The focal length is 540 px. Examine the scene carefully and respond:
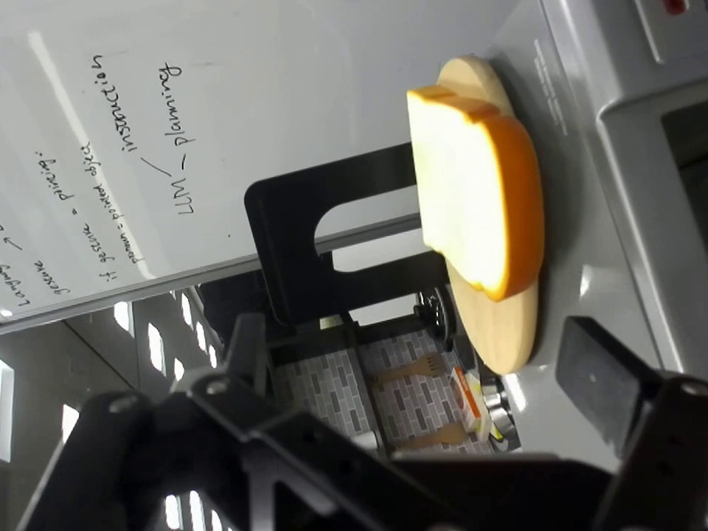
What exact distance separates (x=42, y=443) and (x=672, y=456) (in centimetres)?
415.0

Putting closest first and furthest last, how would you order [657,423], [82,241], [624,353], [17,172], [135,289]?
[657,423]
[624,353]
[17,172]
[82,241]
[135,289]

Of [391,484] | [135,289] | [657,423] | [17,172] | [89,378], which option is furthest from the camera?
[89,378]

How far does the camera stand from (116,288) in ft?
4.23

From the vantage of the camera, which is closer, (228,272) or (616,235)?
(616,235)

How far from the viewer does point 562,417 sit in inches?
13.36

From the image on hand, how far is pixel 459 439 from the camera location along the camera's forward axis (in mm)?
1047

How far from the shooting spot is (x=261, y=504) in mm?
97

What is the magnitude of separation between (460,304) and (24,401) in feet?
12.41

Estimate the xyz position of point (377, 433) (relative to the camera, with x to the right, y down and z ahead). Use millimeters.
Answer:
(44, 319, 1034)

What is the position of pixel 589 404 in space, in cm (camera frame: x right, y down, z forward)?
(6.2, 3.7, 14.9)

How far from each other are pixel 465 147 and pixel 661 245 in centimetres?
9.7

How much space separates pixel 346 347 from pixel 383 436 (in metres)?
0.20

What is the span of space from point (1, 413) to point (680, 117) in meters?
3.75

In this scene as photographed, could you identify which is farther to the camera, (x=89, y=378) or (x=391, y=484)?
(x=89, y=378)

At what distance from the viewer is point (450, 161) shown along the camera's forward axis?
30.2 centimetres

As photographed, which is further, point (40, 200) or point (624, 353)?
point (40, 200)

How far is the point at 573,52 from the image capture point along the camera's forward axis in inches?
9.87

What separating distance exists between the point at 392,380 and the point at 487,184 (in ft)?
2.94

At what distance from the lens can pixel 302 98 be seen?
40.33 inches

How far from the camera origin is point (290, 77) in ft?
3.23

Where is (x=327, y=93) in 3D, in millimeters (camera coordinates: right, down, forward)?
(-51, -328, 1031)

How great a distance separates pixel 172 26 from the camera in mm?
852
